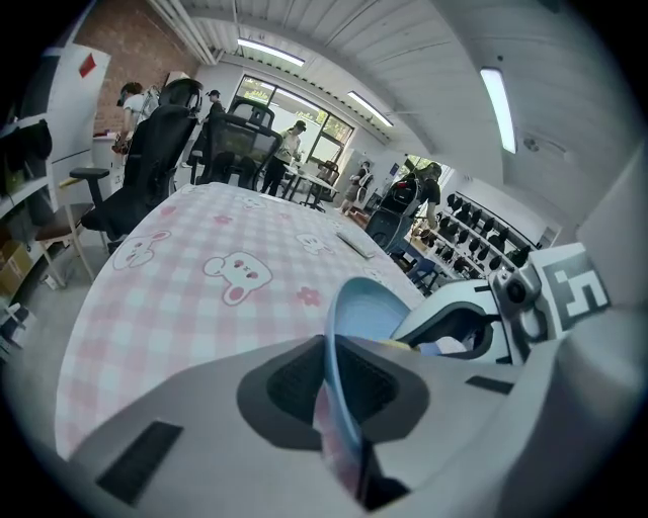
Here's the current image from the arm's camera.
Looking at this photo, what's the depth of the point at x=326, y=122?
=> approximately 336.6 centimetres
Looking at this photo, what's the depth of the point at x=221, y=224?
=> approximately 24.2 centimetres
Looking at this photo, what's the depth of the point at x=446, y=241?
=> approximately 205.1 centimetres
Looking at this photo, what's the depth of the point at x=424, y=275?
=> approximately 162.5 centimetres
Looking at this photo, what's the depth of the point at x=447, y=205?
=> approximately 215.2 centimetres
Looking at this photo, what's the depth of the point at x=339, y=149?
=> approximately 382.3 centimetres
